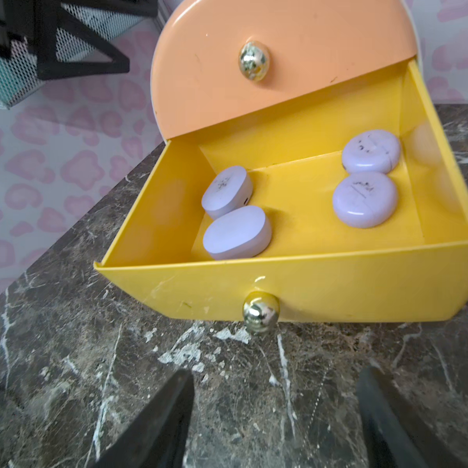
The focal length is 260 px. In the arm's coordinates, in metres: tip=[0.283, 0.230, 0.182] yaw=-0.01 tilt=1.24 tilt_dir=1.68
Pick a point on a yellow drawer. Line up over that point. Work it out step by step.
Yellow drawer: at (306, 291)
Spot straight below the gripper: (342, 448)
Offset right in the image ≈ 0.009 m (measured in the arm's xy plane; from this camera angle, the point appears left of the landing spot)
Offset up in the image ≈ 0.051 m
Image right, in the arm's axes = (cos(yaw), sin(yaw)) = (cos(-0.01), sin(-0.01)) = (1.000, -0.010)
Image up, in the arm's axes = (-sin(yaw), cos(yaw)) = (0.010, 1.000)
Move = offset right * image right + offset up * image up = 0.009 * (1.000, -0.010) + 0.051 * (0.010, 1.000) = (0.010, 0.051) m
Goal = tip + move = (0.283, 0.230) + (0.010, 0.051) = (0.293, 0.281) m
Length of the move = sqrt(0.010^2 + 0.051^2) = 0.052 m
Lined up before moving (within 0.02 m)? 0.052 >= 0.02, so no
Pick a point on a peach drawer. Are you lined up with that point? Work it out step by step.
Peach drawer: at (265, 80)
Spot straight below the gripper: (342, 448)
Offset right in the image ≈ 0.005 m (measured in the arm's xy plane; from this camera angle, the point appears left of the landing spot)
Offset up in the image ≈ 0.188 m
Image right, in the arm's axes = (cos(yaw), sin(yaw)) = (cos(-0.01), sin(-0.01)) = (1.000, -0.010)
Image up, in the arm's axes = (-sin(yaw), cos(yaw)) = (0.010, 1.000)
Move = offset right * image right + offset up * image up = 0.005 * (1.000, -0.010) + 0.188 * (0.010, 1.000) = (0.007, 0.188) m
Goal = tip + move = (0.283, 0.230) + (0.007, 0.188) = (0.290, 0.418) m
Length of the move = sqrt(0.007^2 + 0.188^2) = 0.188 m
Lined up (within 0.02 m)? 0.188 >= 0.02, so no
